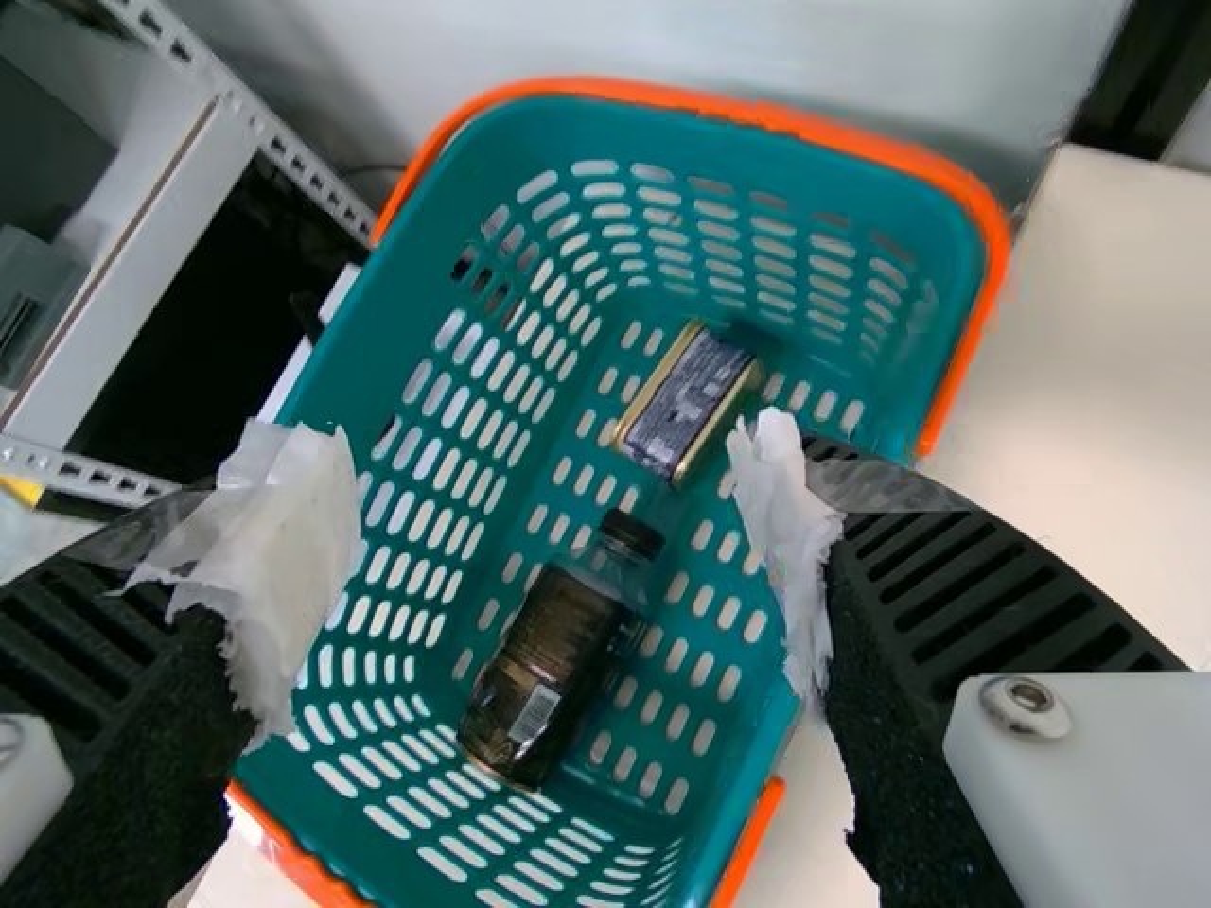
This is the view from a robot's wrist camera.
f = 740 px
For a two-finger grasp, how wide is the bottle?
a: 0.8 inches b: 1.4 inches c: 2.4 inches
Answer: c
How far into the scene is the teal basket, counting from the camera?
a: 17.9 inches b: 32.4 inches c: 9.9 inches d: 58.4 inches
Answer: a
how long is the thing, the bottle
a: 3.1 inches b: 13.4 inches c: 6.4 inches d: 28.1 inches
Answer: c
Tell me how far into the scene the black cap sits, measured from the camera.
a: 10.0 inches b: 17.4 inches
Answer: b
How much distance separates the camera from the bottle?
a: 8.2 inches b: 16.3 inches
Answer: b
